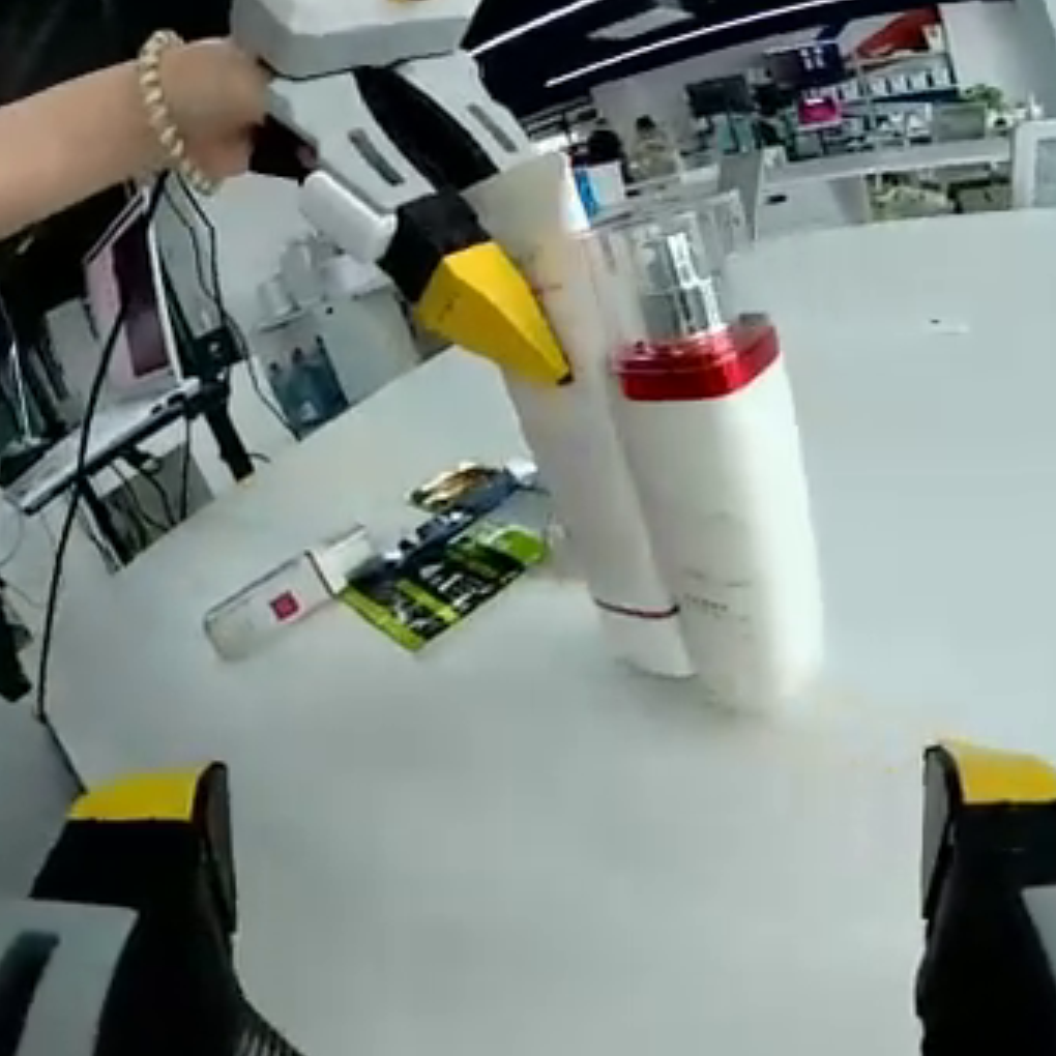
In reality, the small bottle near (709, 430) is 4.7 centimetres wide.
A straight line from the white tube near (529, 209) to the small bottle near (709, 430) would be 8.2 centimetres long.
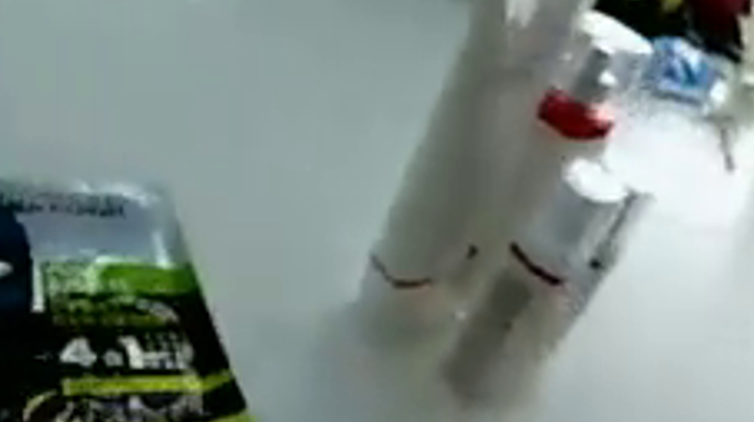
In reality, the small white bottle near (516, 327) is 3.5 centimetres wide.
